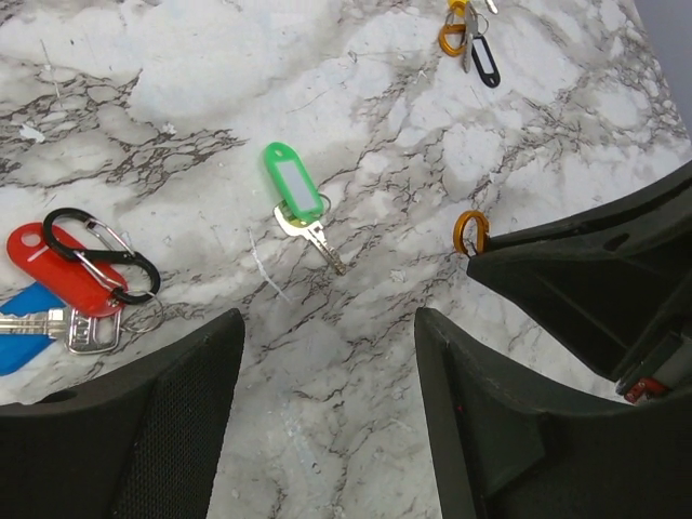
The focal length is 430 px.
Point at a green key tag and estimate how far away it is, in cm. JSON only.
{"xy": [287, 170], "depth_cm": 22.8}
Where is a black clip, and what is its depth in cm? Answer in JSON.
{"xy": [125, 256], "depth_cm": 18.1}
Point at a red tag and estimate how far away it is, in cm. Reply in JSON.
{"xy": [66, 278], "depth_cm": 16.6}
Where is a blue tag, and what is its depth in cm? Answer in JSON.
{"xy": [17, 348], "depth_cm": 15.9}
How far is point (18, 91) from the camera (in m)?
0.178
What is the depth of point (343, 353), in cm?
22.9
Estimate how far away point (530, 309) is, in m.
0.194
